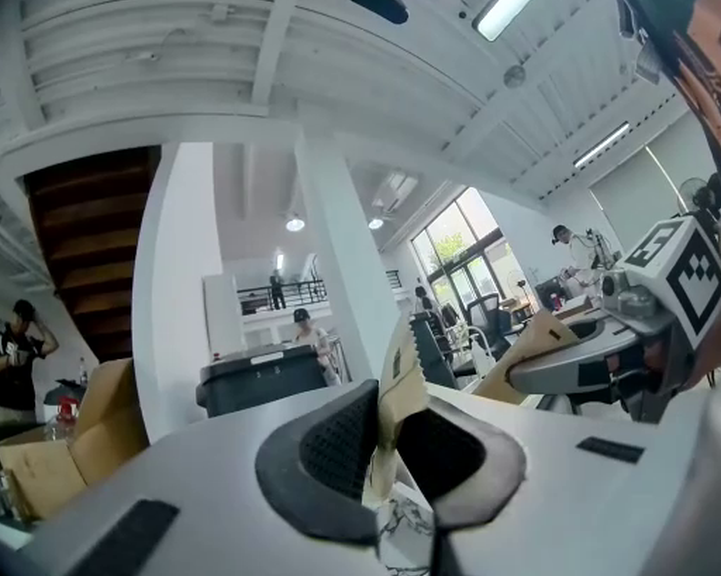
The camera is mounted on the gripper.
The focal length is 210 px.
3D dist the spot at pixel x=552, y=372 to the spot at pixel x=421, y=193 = 18.3ft
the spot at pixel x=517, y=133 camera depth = 6.0ft
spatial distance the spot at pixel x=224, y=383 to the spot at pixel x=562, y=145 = 15.2ft
